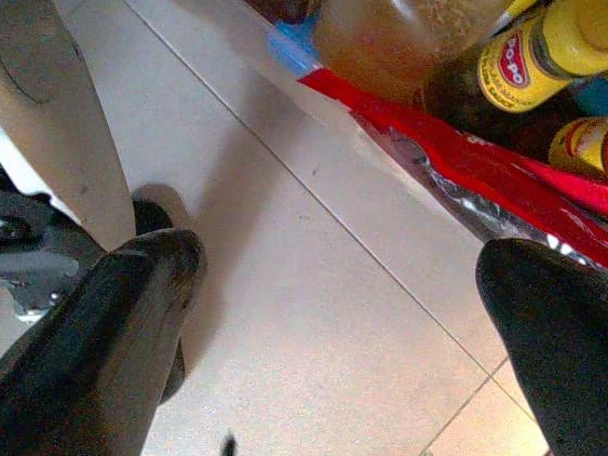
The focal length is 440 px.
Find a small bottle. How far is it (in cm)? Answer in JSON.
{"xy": [588, 31], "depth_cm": 17.6}
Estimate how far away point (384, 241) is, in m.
0.570
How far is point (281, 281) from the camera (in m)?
0.560
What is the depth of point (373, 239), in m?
0.570
